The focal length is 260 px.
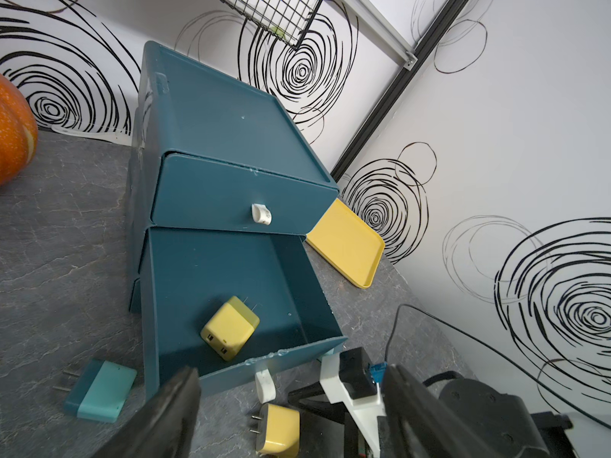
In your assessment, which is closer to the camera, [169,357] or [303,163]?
[169,357]

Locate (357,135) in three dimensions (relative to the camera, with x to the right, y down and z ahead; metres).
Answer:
(0.170, -0.292, 0.876)

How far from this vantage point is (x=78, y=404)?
20.8 cm

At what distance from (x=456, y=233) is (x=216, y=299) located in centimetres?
64.0

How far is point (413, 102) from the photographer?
0.771m

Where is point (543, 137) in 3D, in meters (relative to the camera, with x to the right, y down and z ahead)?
(0.502, -0.182, 0.578)

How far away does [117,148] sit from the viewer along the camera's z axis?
463 millimetres

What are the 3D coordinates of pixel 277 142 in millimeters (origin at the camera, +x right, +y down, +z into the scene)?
(-33, -92, 294)

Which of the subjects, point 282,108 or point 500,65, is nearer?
point 282,108

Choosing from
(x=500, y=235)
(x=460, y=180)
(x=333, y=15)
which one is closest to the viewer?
(x=333, y=15)

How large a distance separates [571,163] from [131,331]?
81.5 centimetres

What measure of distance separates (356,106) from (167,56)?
0.624m

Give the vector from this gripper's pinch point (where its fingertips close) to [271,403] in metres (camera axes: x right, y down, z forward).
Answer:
(-0.038, 0.158, 0.229)

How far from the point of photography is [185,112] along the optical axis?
0.746 ft

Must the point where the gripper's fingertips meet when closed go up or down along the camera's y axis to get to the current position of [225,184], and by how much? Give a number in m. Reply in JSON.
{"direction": "up", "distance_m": 0.088}

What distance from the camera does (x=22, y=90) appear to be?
38.7 cm

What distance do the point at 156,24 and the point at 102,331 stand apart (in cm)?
46.4

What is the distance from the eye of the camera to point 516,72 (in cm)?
61.0

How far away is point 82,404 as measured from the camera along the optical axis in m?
0.209

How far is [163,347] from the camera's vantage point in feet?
0.751

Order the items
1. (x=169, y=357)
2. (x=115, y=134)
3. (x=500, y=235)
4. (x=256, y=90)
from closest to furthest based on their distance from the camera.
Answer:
1. (x=169, y=357)
2. (x=256, y=90)
3. (x=115, y=134)
4. (x=500, y=235)

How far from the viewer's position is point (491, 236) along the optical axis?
64.0 centimetres

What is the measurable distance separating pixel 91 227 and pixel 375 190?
0.750 meters

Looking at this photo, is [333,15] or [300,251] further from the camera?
[333,15]

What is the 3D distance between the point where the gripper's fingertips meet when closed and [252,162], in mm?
181

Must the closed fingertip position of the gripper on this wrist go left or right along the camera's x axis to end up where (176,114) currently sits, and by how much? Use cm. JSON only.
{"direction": "left", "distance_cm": 10.6}

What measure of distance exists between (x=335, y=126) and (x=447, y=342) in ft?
2.071
